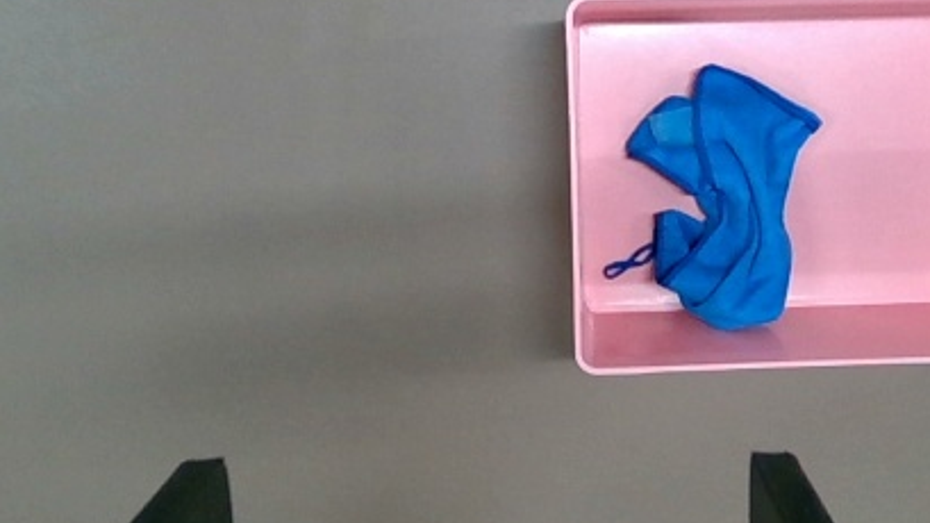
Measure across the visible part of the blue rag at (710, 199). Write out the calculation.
Real size ≈ 17.1 cm
Edges: (689, 311), (735, 74)
Apparent size = √((735 - 689)² + (311 - 74)²) = 241 px
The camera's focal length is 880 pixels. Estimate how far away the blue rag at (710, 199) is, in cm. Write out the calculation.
Distance from the camera = focal length · real size / apparent size = 880 · 17.1 / 241 = 62.4 cm
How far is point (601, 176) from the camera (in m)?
0.649
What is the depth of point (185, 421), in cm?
66.9
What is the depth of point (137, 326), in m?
0.661
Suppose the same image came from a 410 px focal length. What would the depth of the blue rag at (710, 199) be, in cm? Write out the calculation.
Distance from the camera = focal length · real size / apparent size = 410 · 17.1 / 241 = 29.1 cm
